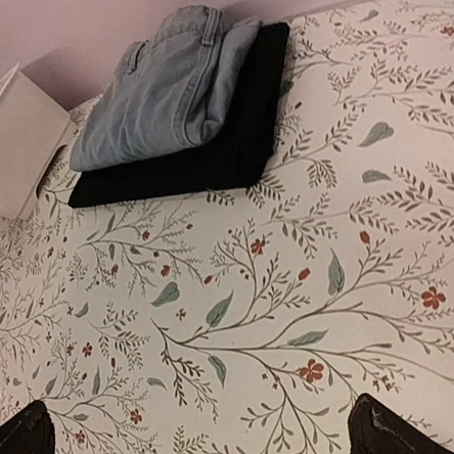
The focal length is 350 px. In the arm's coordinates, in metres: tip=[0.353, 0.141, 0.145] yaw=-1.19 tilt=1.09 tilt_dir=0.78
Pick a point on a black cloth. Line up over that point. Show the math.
Black cloth: at (231, 163)
Spot straight below the gripper: (331, 412)
Offset right in the picture: about -0.039 m
Offset up in the picture: about 0.196 m
Picture right, in the arm's axes = (cos(yaw), sin(yaw)) = (cos(-1.19), sin(-1.19)) = (0.372, -0.928)
Picture up, in the arm's axes = (-sin(yaw), cos(yaw)) = (0.928, 0.372)
Move = offset right * picture right + offset up * picture up = -0.039 * (0.372, -0.928) + 0.196 * (0.928, 0.372) = (0.167, 0.109) m
New position = tip + move = (0.353, 0.141) + (0.167, 0.109) = (0.520, 0.250) m
Distance to move = sqrt(0.167^2 + 0.109^2) = 0.199 m
Already lined up (within 0.02 m)? 0.199 >= 0.02, so no
